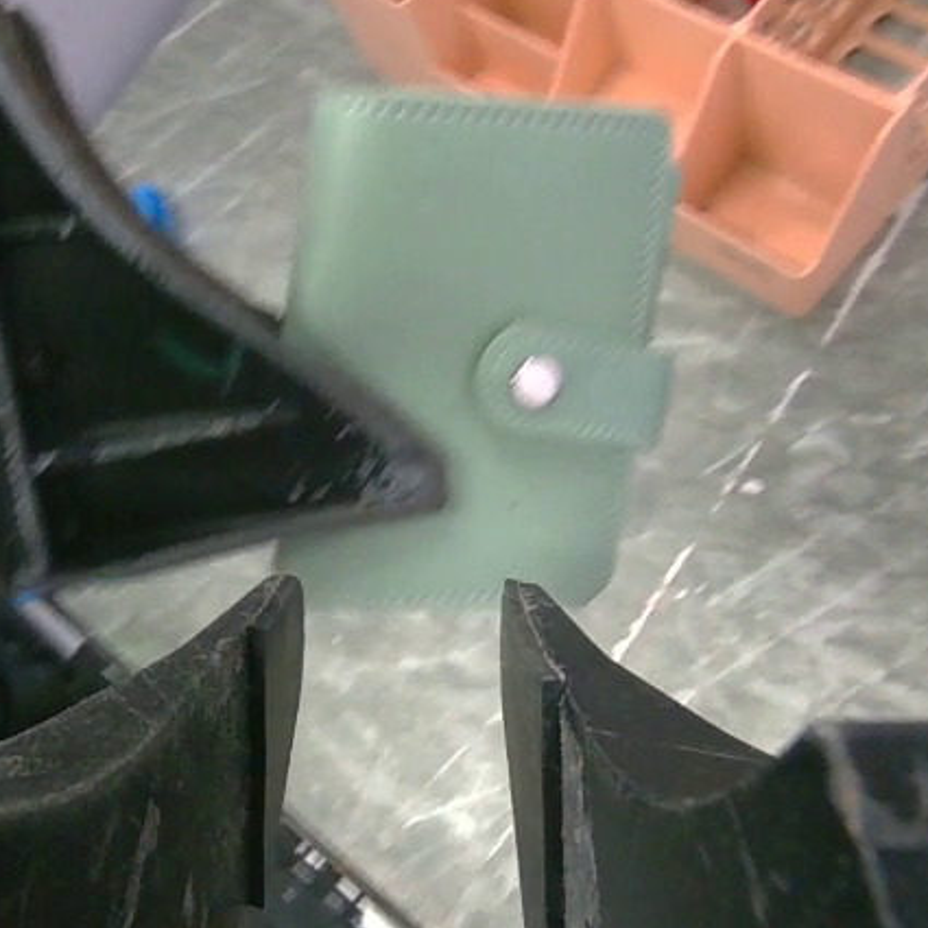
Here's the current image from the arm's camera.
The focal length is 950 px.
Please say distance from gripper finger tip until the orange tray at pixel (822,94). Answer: Approx. 366 mm
